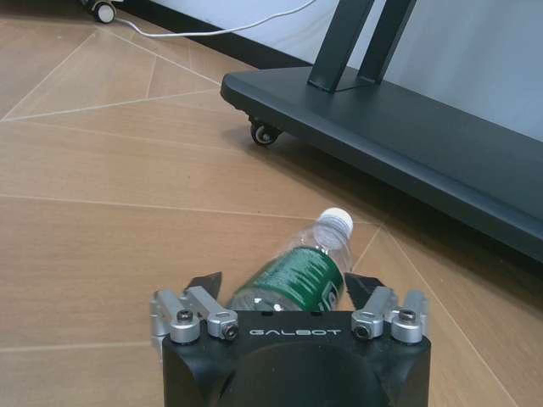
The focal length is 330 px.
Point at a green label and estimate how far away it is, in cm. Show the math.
Location: (304, 275)
Edge pixels: (269, 262), (340, 292)
Size in the image = √((340 - 269)² + (292 - 262)²) = 77 px
Actual size ≈ 5.1 cm
Distance from the camera = focal length × actual size / size in the image = 330 × 5.1 / 77 = 21.9 cm
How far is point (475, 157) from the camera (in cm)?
40.4
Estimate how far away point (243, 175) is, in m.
0.404
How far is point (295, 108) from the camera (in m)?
0.388
